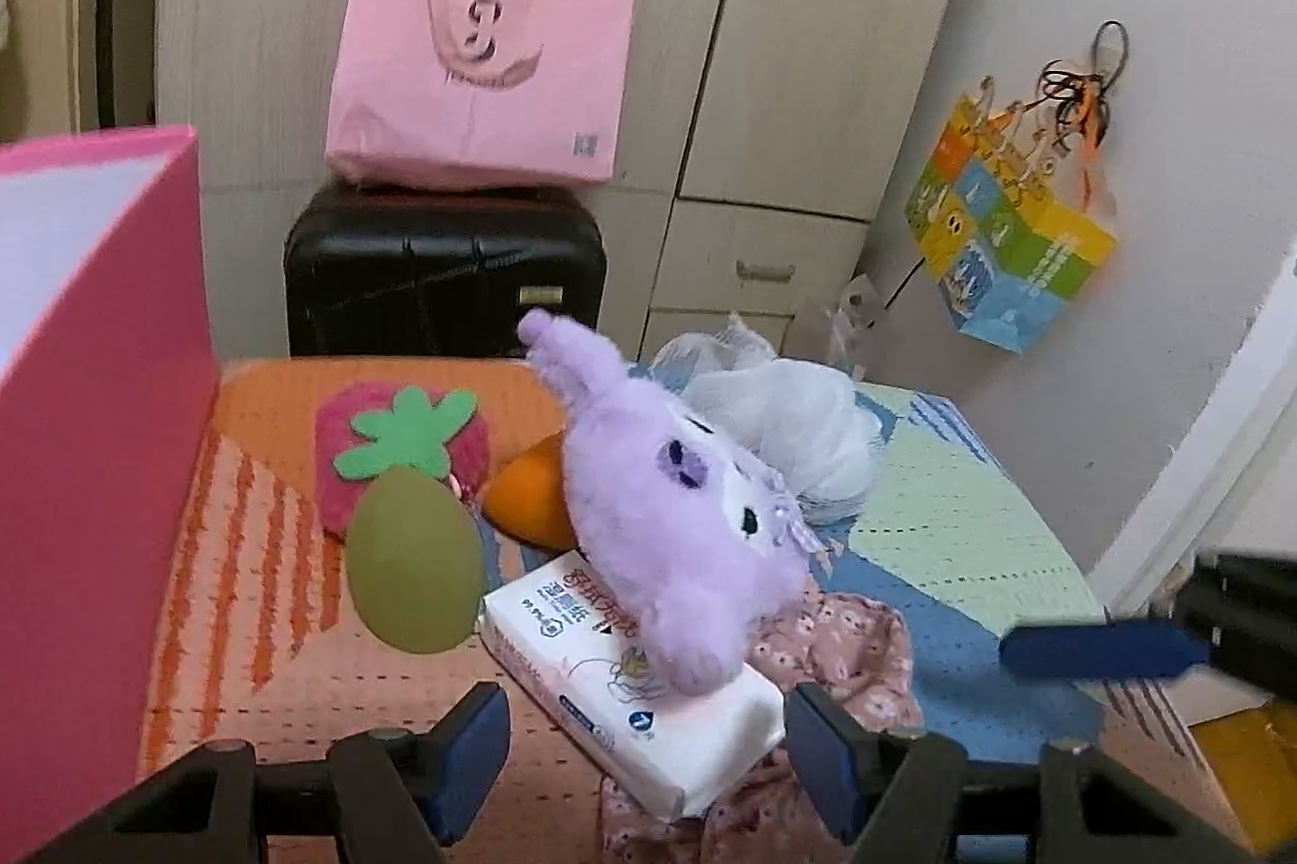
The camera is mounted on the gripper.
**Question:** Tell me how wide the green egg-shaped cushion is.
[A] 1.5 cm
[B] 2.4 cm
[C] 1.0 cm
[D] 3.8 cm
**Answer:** [D] 3.8 cm

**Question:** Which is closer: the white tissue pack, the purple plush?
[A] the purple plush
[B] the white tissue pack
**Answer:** [A] the purple plush

